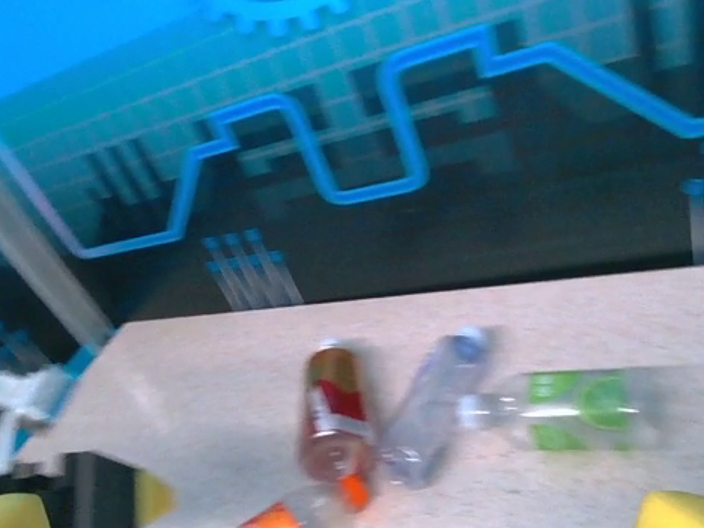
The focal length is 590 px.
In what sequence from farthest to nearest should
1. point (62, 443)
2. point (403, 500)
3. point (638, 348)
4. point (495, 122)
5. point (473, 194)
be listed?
point (62, 443), point (473, 194), point (495, 122), point (638, 348), point (403, 500)

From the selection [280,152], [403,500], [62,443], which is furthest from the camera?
[62,443]

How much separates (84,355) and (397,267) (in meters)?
0.610

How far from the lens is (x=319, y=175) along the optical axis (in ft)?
2.350

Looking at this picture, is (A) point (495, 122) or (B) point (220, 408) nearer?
(A) point (495, 122)

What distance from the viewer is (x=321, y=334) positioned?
0.773 m

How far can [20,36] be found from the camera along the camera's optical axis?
2.401 feet

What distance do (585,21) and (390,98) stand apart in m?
0.196

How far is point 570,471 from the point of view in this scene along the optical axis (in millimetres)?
484

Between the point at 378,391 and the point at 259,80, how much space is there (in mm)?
371

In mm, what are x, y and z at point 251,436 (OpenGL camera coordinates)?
(-115, -198, -658)

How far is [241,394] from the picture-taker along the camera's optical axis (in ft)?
2.389

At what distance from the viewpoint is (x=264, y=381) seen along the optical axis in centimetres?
73.4

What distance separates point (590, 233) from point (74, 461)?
1.812 feet

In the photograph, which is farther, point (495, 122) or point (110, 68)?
point (110, 68)

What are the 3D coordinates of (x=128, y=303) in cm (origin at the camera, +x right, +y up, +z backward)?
(-37.8, -6.6, -97.9)

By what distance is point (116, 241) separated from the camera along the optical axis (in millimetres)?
897

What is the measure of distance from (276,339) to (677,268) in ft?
1.610

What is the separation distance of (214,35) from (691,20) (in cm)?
45.9

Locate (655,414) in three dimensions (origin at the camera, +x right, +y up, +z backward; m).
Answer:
(0.258, -0.128, -0.500)

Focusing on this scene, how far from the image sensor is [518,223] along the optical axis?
2.207ft

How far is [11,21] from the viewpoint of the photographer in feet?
2.370

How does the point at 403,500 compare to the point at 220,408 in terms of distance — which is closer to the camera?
the point at 403,500
